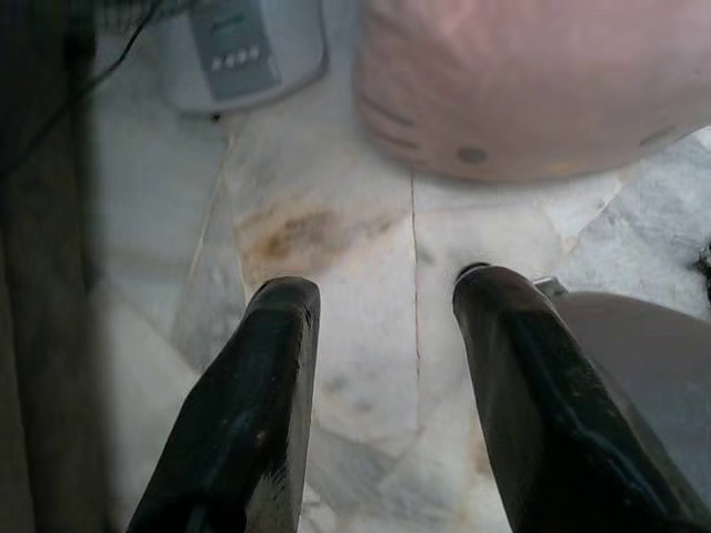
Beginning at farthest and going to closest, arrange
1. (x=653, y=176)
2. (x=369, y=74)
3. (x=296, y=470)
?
(x=653, y=176) > (x=369, y=74) > (x=296, y=470)

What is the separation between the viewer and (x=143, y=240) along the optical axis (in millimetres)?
705

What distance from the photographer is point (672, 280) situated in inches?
23.40

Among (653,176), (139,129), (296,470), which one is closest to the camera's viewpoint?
(296,470)

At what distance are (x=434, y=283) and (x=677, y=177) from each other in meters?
0.341

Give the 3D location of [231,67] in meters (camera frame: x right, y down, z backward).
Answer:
(-0.170, -0.259, -0.602)

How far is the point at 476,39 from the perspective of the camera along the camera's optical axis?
35.0 cm

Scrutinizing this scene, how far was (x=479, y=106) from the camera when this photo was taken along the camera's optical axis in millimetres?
400

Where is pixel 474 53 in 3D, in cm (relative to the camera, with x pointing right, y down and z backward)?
(9.1, -16.4, -35.7)

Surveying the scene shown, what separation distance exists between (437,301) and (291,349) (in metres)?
0.576

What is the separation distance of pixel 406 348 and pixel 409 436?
12.8 cm

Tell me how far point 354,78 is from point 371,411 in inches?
17.38

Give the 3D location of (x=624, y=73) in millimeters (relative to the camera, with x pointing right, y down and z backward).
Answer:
(212, -150, -361)

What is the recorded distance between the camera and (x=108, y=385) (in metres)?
0.718

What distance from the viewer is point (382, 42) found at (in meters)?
0.379

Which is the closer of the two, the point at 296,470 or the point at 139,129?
the point at 296,470

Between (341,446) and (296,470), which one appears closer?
(296,470)

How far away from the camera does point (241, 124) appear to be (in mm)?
657

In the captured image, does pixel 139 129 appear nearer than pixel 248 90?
No

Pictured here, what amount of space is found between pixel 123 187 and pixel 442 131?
53.4cm

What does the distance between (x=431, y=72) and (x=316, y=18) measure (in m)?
0.306

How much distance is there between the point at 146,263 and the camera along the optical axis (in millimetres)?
701

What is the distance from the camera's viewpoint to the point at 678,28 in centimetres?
33.5
